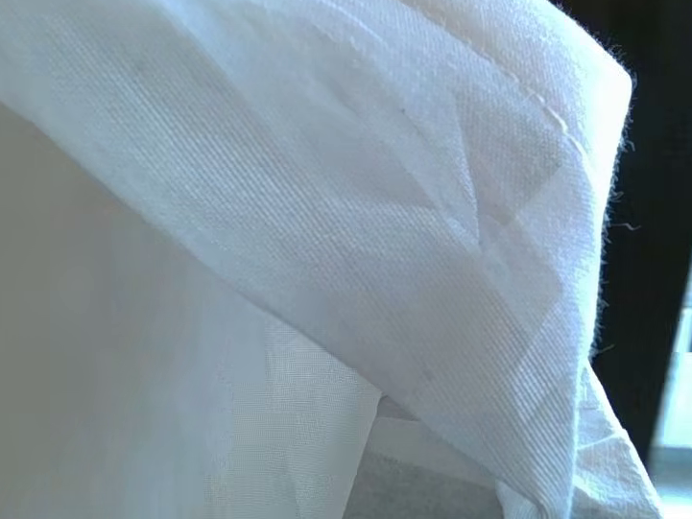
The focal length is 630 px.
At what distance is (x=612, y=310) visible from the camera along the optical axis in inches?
13.11

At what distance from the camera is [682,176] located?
317 mm

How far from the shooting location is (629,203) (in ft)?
1.04

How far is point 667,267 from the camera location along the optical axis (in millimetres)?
325

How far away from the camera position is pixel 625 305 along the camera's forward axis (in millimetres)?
331
